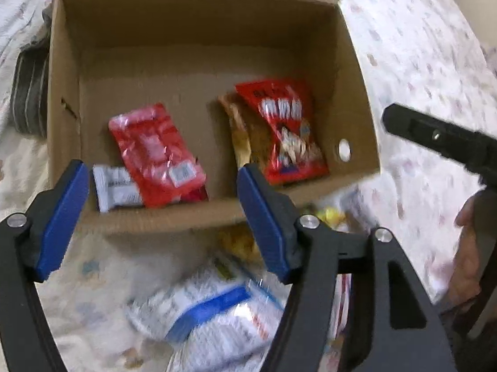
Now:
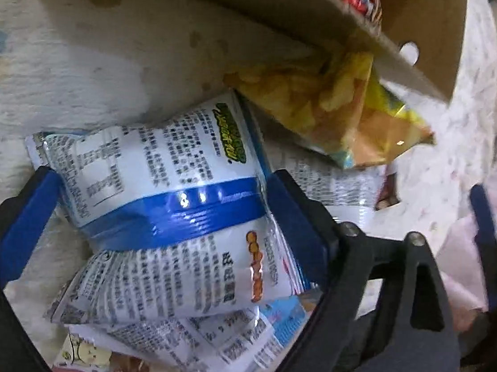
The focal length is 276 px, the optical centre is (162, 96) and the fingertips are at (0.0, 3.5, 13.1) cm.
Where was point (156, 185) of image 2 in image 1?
[192, 302]
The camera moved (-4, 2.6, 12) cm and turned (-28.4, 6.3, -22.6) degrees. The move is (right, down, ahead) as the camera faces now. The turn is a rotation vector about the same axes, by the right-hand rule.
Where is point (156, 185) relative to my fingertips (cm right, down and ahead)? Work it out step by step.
Same point in image 1: (192, 302)
Lens distortion: too large to triangulate
Estimated depth ≈ 8.7 cm
Right of the camera = (x - centre x) · depth / focal length = (156 - 162) · 8.7 / 276 = -0.2 cm
Down from the camera = (y - centre y) · depth / focal length = (185 - 96) · 8.7 / 276 = 2.8 cm
From the fingertips = (right, down, depth) - fingertips = (-0.2, 2.8, 8.7) - (0.0, 3.5, 13.1) = (-0.2, -0.7, -4.4) cm
Between the fingers? maybe
